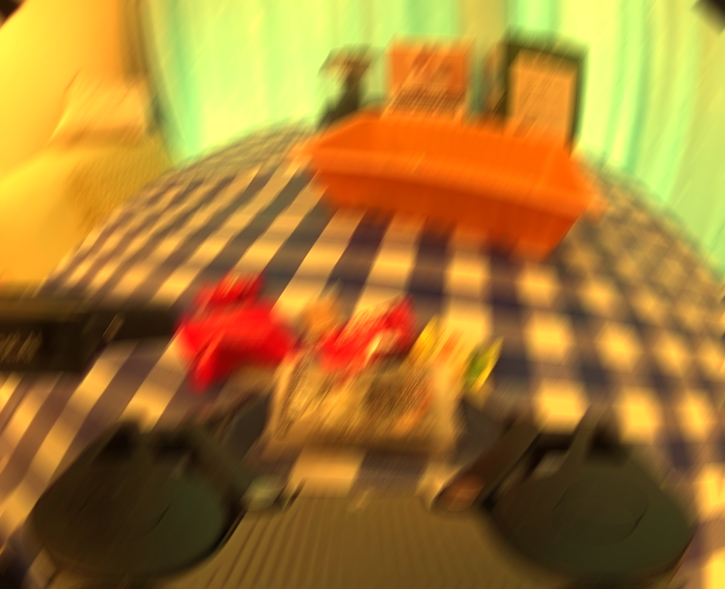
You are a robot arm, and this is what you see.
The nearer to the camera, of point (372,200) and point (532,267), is point (532,267).
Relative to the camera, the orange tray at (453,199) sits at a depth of 25.2 cm.
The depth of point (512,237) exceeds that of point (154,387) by 8.8 cm.
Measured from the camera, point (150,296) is 23.6 cm away.
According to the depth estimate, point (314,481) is 13.2 cm from the camera.
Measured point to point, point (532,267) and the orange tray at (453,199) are 8.3 cm apart.
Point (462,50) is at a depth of 38.5 cm.
